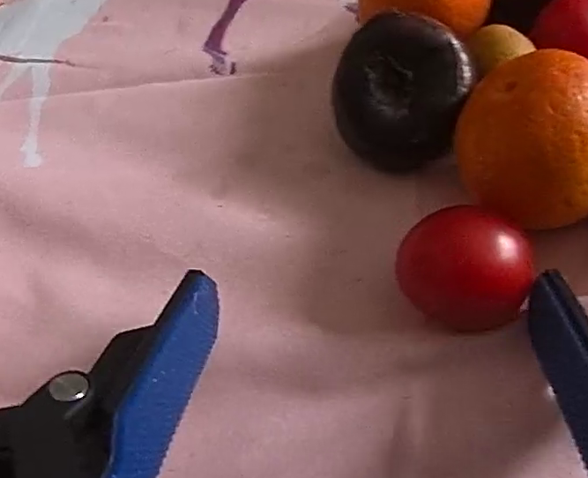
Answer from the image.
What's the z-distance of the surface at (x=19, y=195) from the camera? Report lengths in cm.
18 centimeters, roughly.
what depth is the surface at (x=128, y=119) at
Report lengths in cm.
About 20 centimeters.
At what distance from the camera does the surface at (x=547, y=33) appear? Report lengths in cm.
Roughly 15 centimeters.
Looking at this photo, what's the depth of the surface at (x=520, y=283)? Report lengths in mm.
The surface at (x=520, y=283) sits about 109 millimeters away.
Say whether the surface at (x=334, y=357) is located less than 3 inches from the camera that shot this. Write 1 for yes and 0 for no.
0
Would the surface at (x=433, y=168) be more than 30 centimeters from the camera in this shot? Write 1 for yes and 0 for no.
0
